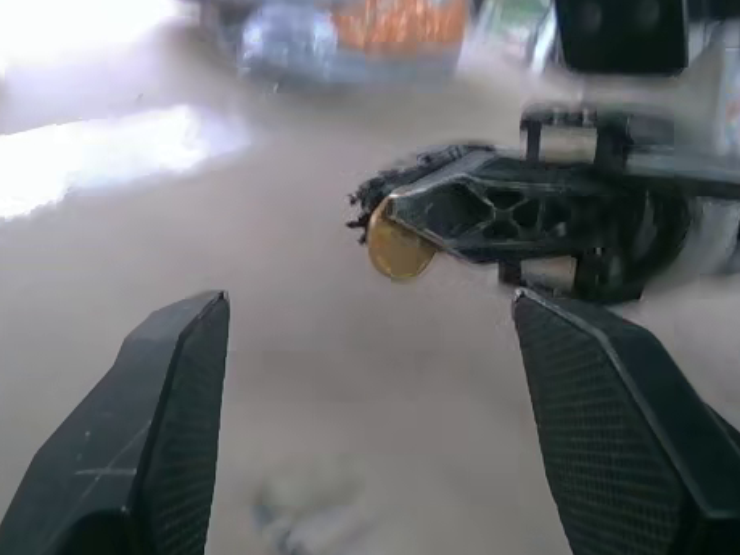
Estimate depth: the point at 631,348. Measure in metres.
0.08

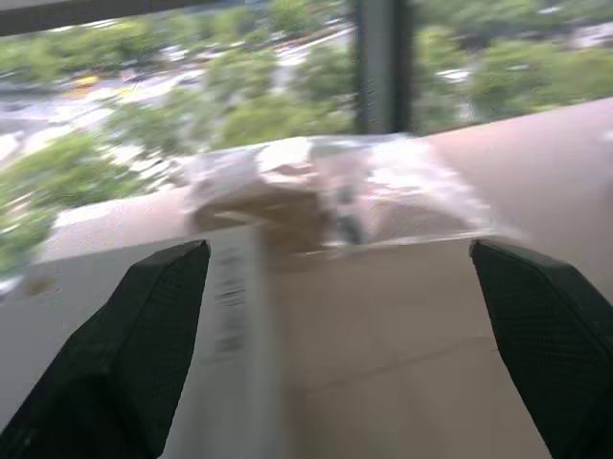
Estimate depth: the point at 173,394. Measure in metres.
0.08

